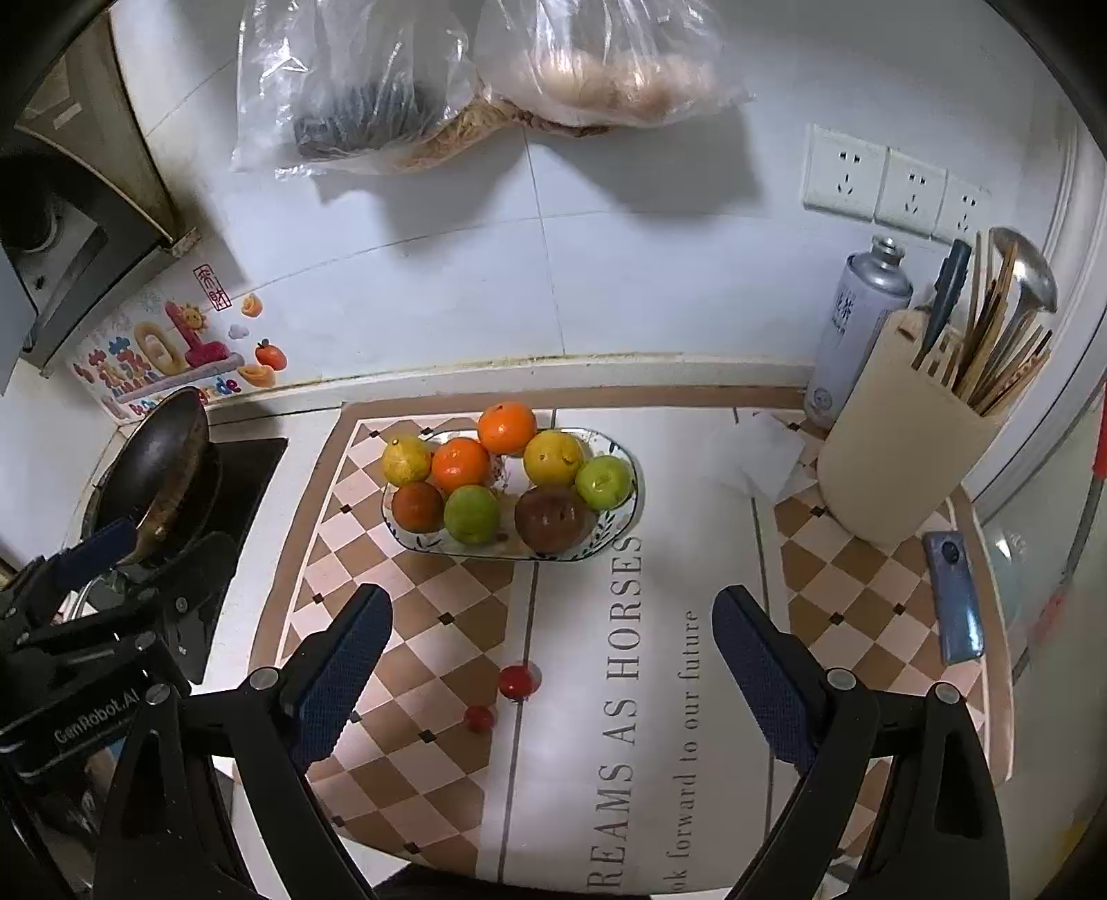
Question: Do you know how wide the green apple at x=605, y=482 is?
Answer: roughly 5.3 cm

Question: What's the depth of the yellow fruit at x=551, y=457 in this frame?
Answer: roughly 41.7 cm

